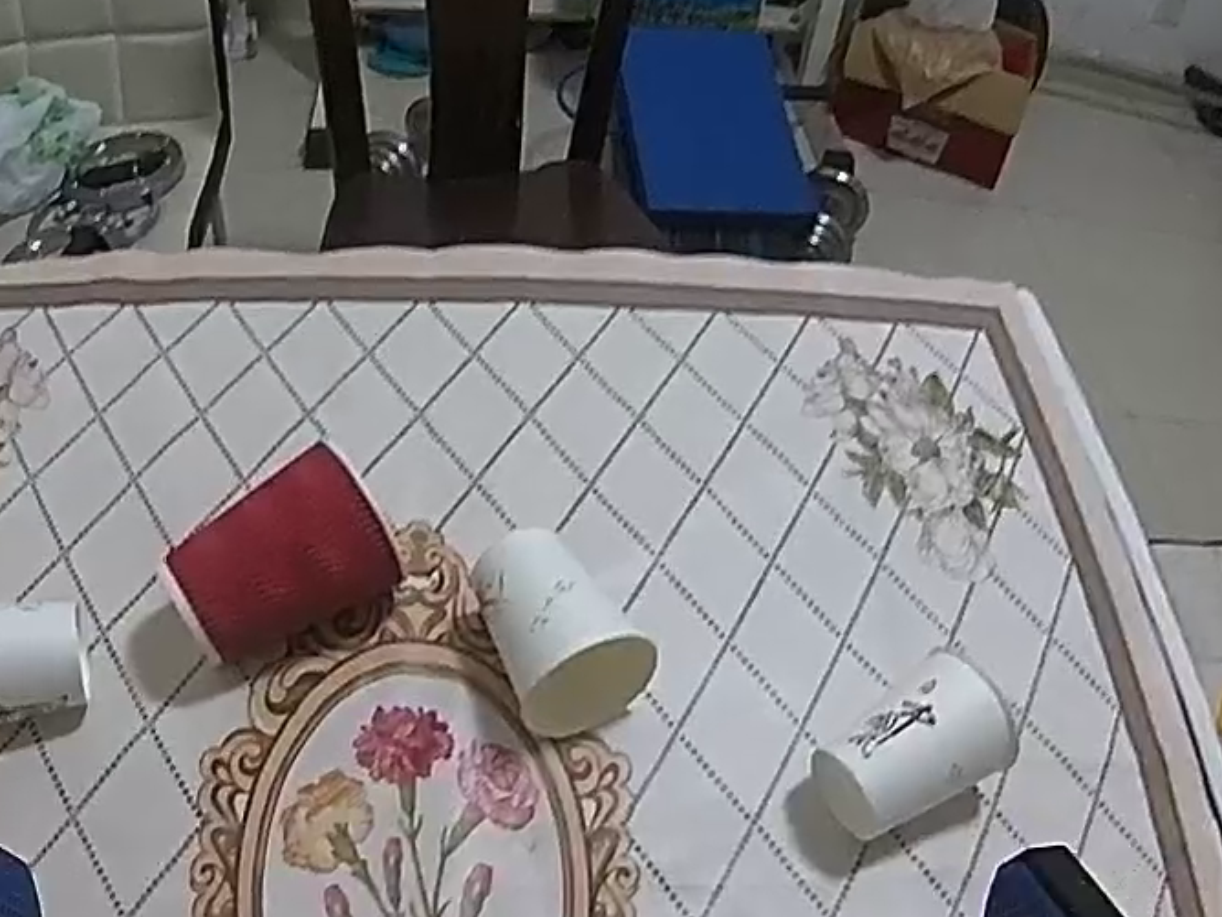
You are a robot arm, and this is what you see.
Tap the red cup @ (302, 548) on its right side, camera view. Does the red cup @ (302, 548) end up closer or farther, relative to the white paper cup @ (577, 663)? farther
To crop this photo so the red cup @ (302, 548) stays in but the white paper cup @ (577, 663) is cut off, which side should I trim from, left or right? right
